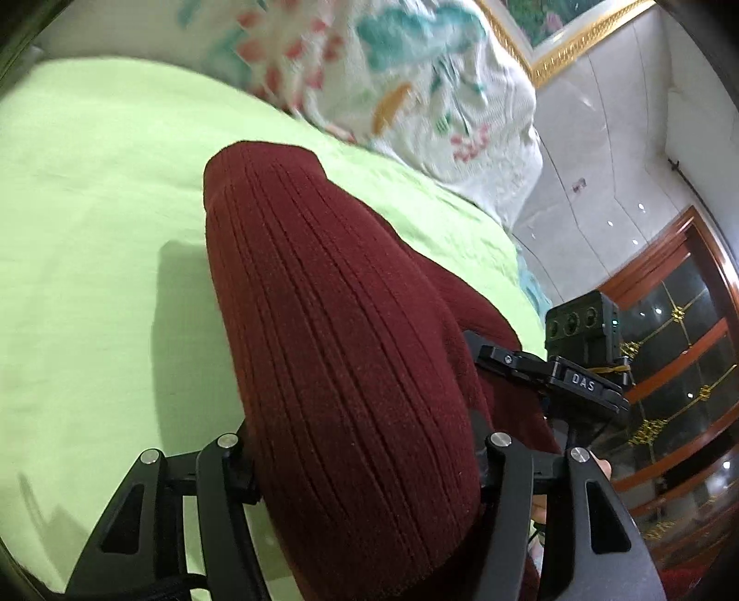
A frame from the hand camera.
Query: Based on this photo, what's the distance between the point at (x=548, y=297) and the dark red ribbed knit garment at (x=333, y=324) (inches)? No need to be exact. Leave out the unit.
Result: 86
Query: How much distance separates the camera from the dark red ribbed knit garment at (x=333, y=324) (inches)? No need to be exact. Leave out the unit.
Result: 3
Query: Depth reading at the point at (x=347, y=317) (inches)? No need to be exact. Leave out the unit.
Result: 3
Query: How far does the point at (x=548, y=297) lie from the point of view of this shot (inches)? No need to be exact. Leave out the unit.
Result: 70
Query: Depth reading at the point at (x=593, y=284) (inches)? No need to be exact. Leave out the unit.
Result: 61
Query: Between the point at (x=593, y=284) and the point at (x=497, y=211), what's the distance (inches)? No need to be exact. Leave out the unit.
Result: 56
